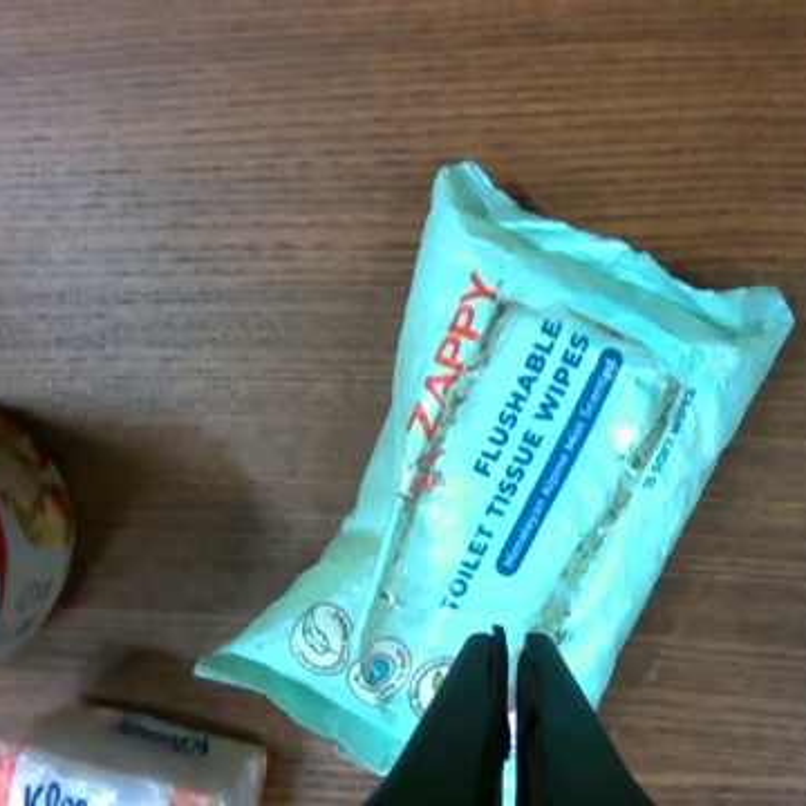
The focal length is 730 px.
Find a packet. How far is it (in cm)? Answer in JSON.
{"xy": [578, 372], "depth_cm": 13.9}
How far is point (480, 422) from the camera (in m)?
0.140
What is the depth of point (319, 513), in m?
0.174
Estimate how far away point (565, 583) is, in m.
0.145
